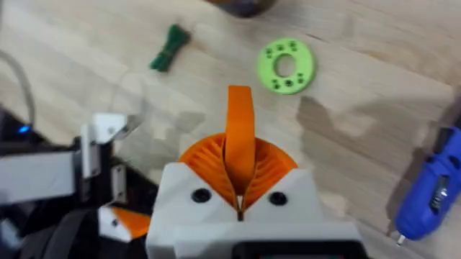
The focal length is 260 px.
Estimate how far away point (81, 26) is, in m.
0.595
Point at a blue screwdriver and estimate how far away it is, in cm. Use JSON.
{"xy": [432, 188], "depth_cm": 32.8}
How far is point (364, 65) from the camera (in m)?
0.389
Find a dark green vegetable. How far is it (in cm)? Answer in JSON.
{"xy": [167, 49], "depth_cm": 48.7}
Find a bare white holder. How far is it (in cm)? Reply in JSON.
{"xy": [108, 129], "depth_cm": 34.0}
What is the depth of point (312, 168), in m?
0.423
